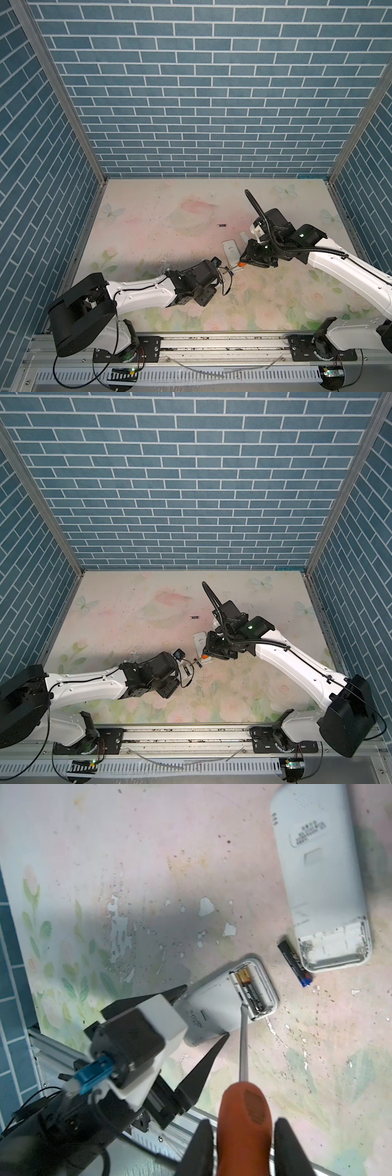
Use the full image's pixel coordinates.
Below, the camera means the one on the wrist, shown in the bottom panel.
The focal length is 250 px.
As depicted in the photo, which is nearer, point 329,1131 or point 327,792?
point 327,792

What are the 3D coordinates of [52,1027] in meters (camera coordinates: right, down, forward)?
(-0.289, 0.093, 0.589)

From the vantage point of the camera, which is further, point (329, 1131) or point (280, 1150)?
point (329, 1131)

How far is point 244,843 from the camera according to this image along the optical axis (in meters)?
0.23

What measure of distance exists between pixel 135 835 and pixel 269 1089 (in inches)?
12.07

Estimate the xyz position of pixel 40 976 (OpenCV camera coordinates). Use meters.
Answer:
(-0.297, -0.005, 0.565)

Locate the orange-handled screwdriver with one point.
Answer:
(244,1109)

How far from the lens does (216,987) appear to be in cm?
28.1

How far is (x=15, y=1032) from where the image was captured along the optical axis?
2.172ft

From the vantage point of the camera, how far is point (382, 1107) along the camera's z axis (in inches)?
7.61

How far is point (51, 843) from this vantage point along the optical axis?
1.400 ft

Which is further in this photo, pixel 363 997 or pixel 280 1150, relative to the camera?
pixel 363 997

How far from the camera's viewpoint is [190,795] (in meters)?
0.25

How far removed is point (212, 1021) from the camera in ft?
0.97

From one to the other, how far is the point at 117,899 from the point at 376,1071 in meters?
0.35

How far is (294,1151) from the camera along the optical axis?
0.231ft

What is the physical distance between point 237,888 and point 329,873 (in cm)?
8.9

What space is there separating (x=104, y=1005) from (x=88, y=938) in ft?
0.32
